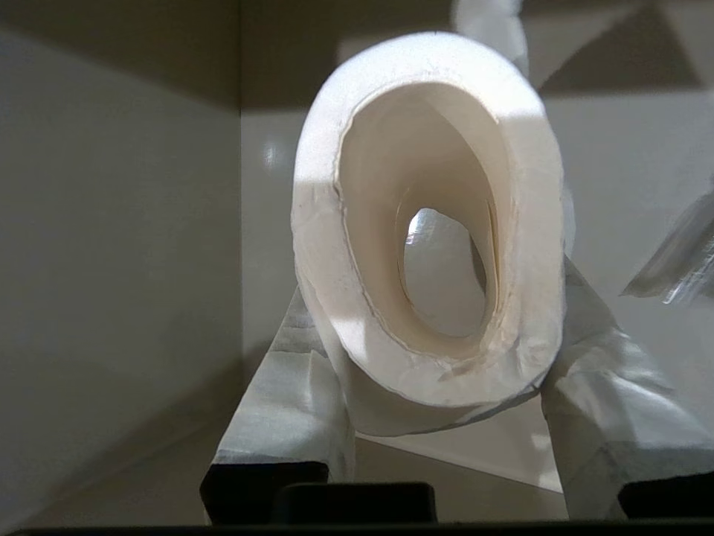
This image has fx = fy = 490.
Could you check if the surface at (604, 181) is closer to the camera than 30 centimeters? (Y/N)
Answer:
Y
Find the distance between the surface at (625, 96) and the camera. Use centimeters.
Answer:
About 18.4 centimeters
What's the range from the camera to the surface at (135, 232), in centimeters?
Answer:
About 22.6 centimeters
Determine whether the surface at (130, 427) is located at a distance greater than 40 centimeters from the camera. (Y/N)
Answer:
N
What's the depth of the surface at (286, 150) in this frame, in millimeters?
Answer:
About 267 millimeters
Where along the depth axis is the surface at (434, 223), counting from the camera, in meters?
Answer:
About 0.232 meters
